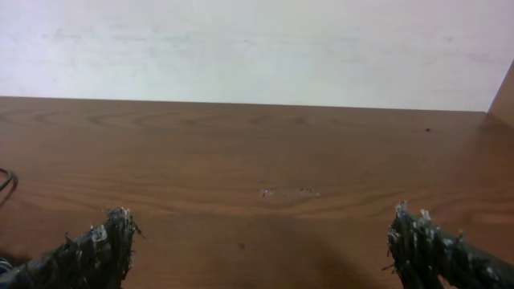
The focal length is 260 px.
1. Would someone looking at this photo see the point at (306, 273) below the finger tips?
yes
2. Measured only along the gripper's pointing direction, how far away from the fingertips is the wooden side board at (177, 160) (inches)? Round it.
11 inches
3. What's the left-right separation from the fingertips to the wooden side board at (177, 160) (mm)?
124 millimeters to the left
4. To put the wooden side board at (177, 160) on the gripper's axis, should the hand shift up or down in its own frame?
down
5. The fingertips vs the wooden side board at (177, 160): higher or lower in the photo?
lower
